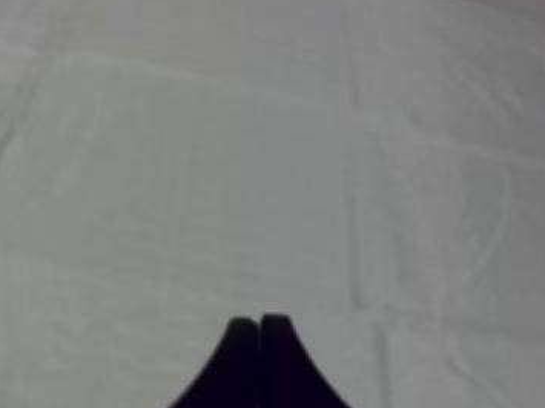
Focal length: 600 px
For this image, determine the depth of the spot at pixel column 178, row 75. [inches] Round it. 17
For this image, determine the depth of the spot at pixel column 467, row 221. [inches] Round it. 15
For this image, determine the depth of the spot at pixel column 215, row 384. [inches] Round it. 3
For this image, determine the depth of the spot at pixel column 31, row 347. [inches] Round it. 10
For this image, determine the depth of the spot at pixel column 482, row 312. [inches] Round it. 13
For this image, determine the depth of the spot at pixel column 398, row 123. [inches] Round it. 17
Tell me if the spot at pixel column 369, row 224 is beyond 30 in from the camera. No.
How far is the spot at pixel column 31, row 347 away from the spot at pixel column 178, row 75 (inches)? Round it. 9
